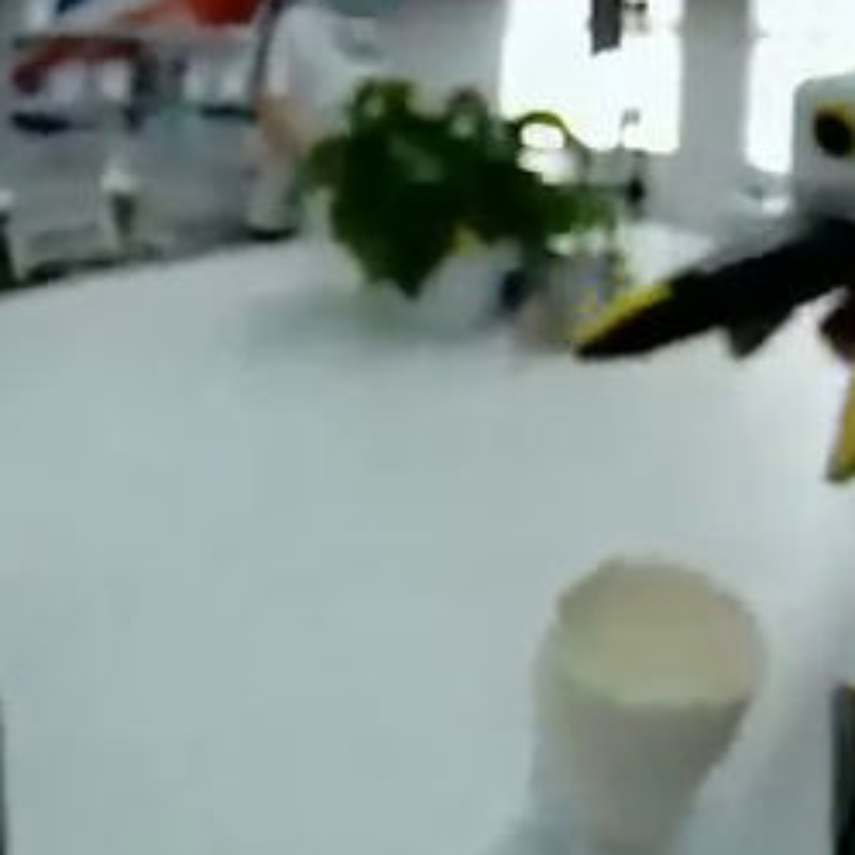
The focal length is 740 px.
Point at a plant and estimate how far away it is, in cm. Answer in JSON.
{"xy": [427, 180], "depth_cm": 73.9}
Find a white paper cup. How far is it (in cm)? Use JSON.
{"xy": [654, 657], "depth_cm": 20.4}
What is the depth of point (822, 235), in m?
0.276
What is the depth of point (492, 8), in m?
5.930
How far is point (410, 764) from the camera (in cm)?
28.4
